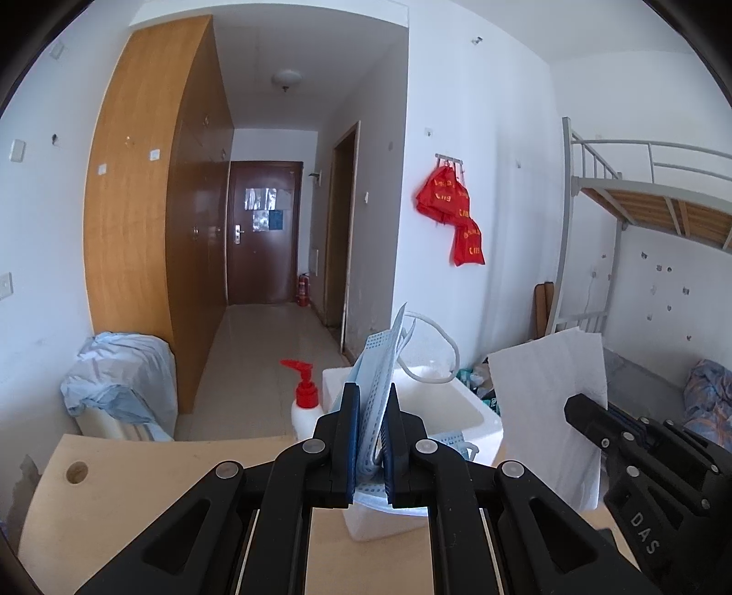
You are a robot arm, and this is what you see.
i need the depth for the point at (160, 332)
124.1 centimeters
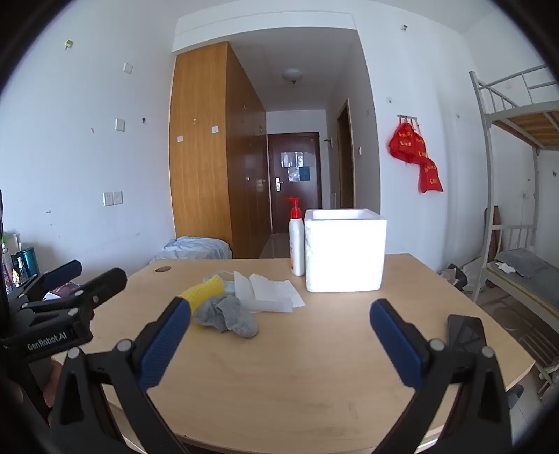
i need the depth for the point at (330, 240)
41.6 centimeters
